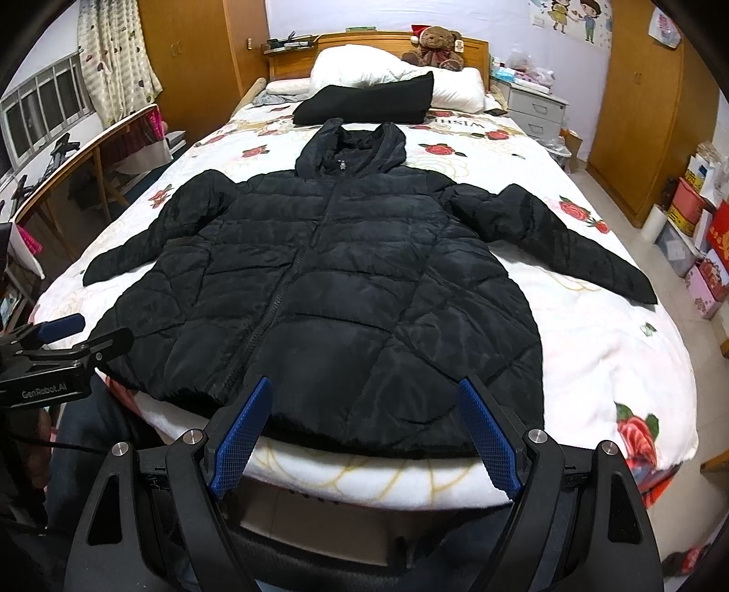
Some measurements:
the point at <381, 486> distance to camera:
17.4 cm
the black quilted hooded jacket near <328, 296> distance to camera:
26.1 cm
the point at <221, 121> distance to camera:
128.5 cm
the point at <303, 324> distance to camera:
23.3 cm
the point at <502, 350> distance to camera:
20.4 cm
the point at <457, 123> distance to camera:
88.9 cm
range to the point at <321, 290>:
26.9 cm
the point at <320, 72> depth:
101.6 cm
